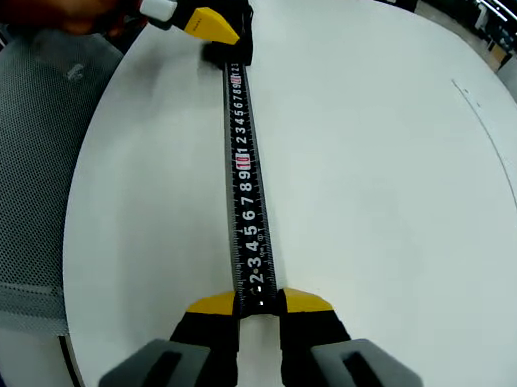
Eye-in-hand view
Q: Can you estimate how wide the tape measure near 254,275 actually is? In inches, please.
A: 0.9 in
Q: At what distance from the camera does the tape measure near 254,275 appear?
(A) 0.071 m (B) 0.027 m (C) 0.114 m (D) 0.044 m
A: (C) 0.114 m
